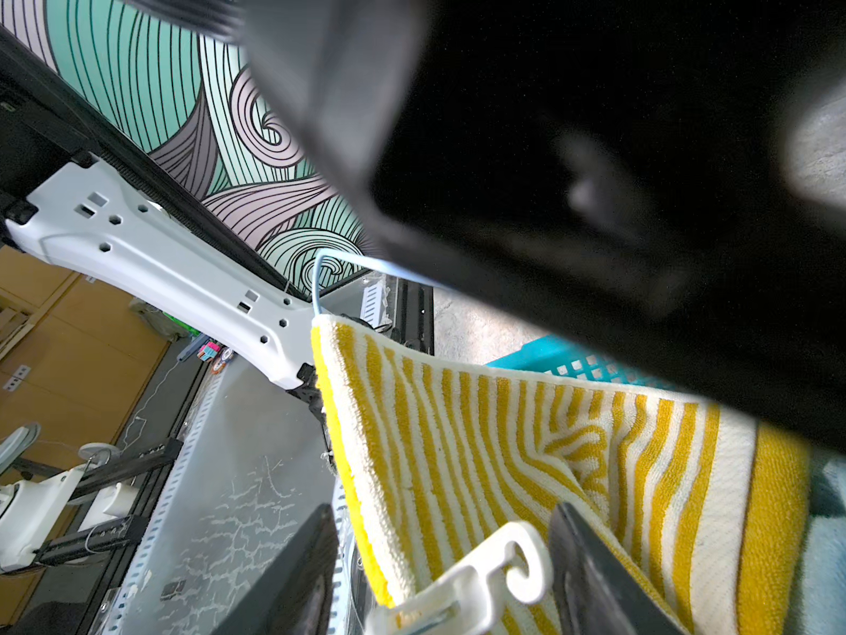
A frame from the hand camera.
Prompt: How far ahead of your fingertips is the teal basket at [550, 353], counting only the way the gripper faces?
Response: 6.3in

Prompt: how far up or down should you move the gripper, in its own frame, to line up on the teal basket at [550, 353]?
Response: 2.0in down

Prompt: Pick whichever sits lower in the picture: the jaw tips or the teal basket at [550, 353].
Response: the jaw tips

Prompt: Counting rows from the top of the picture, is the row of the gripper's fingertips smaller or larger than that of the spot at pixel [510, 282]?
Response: larger

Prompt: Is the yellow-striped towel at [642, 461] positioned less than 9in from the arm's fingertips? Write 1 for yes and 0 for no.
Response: 1

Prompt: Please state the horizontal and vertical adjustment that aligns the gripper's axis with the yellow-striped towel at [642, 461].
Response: 4.7in right / 3.0in down

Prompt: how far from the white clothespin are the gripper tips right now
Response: 0.8in

